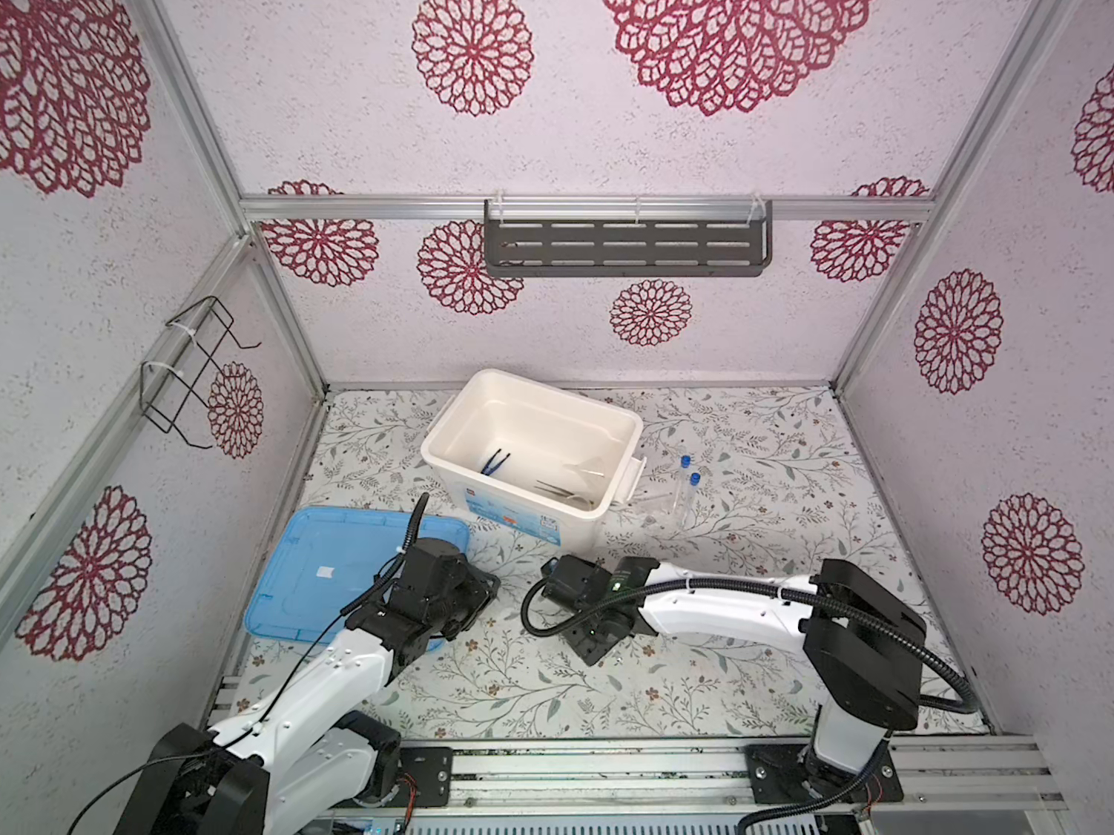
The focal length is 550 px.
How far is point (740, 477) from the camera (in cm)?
108.4
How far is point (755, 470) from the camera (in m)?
1.10
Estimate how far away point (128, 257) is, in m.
0.72
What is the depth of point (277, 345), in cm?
112.3
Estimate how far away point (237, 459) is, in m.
0.98
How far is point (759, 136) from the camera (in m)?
0.88
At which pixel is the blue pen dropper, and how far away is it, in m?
(485, 470), 1.085 m
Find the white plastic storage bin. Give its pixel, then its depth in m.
(510, 450), 1.118 m
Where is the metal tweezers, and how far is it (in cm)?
(541, 485), 106.4 cm
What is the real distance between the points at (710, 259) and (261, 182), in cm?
77.4
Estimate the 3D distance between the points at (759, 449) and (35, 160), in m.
1.16
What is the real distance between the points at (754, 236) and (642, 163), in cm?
23.0
